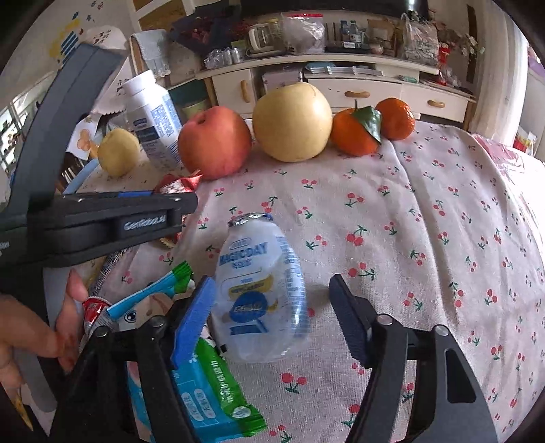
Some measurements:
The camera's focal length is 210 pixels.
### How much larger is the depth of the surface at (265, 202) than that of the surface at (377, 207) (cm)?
2.4 cm.

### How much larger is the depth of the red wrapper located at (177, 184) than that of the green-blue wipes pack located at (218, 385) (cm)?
10.0 cm.

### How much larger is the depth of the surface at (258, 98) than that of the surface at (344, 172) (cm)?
92.4 cm.

